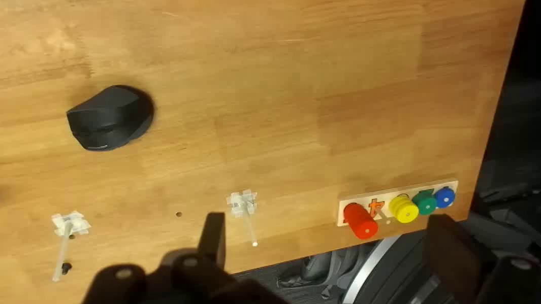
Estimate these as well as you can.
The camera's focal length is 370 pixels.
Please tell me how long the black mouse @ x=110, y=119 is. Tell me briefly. At full length, the black mouse @ x=110, y=119 measures close to 10.2 cm.
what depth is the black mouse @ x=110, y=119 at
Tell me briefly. Measured from the camera, the black mouse @ x=110, y=119 is 43.6 cm away.
